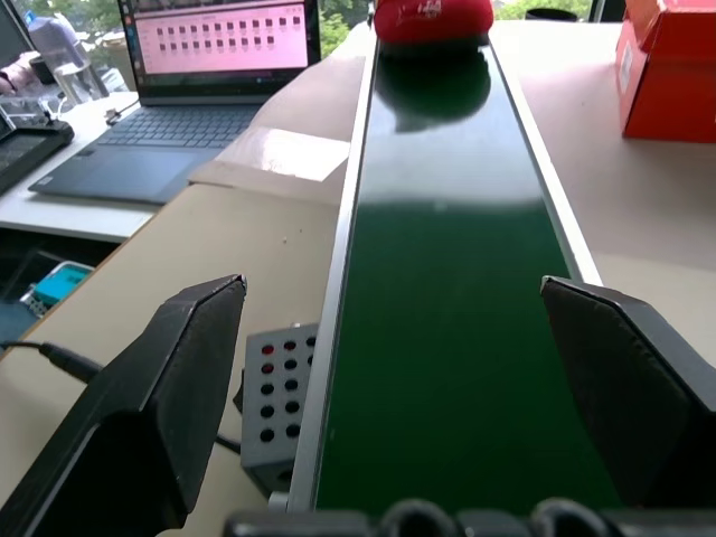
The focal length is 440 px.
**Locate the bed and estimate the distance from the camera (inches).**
Not in the image.

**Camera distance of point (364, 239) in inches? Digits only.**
6.7

